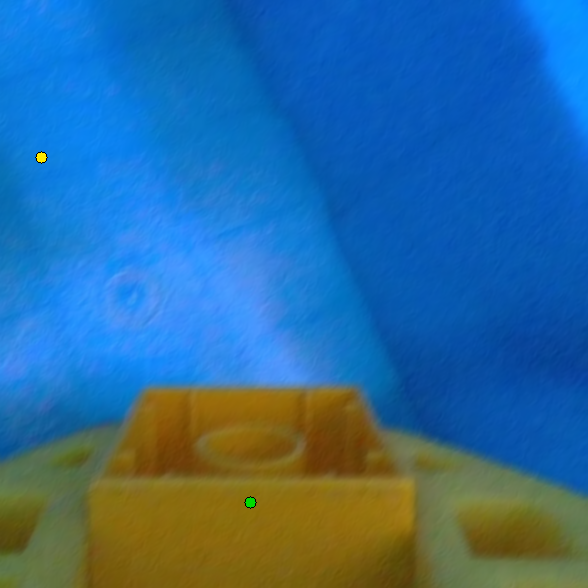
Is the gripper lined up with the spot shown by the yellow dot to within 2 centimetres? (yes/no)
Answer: no
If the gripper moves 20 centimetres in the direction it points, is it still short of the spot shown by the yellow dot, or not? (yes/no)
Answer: no
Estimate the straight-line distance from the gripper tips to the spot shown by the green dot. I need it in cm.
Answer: 3.0 centimetres
